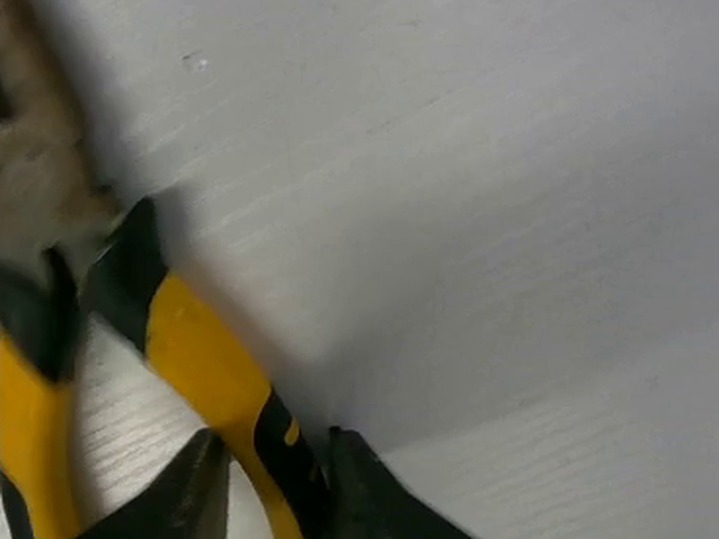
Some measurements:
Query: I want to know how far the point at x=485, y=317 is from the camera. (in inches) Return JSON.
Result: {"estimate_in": 5.5}
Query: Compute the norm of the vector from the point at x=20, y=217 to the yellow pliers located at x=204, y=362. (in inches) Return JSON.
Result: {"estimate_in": 1.5}
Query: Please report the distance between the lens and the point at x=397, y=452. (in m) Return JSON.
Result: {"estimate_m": 0.147}
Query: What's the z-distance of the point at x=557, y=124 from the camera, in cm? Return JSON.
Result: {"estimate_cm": 12.8}
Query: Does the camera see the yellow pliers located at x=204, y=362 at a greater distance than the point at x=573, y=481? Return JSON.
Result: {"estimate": false}
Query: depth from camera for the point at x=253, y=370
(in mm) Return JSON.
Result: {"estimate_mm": 132}
